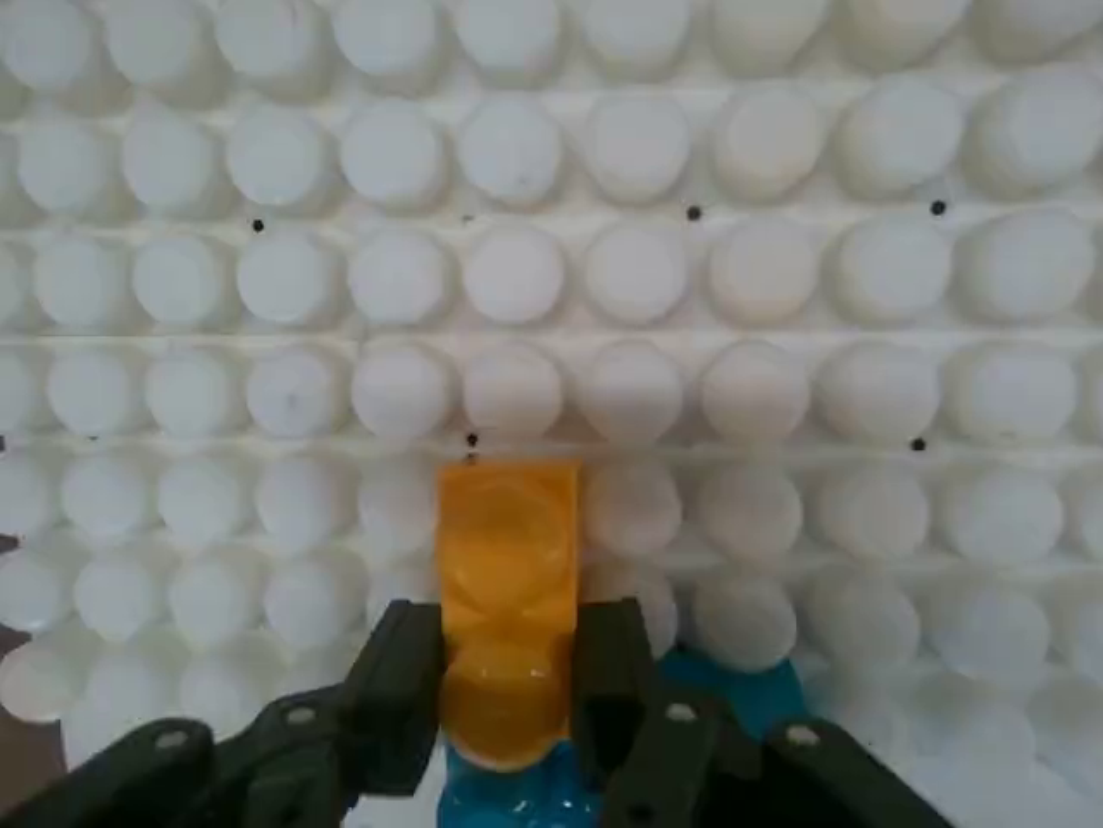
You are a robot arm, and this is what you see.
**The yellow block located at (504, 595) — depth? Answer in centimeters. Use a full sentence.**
The estimated depth of the yellow block located at (504, 595) from the camera is 12.7 cm.

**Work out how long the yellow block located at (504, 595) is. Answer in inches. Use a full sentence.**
The span of the yellow block located at (504, 595) along its longest direction is 2.3 in.

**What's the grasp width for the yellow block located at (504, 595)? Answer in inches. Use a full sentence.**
The yellow block located at (504, 595) has a width of 1.0 in.

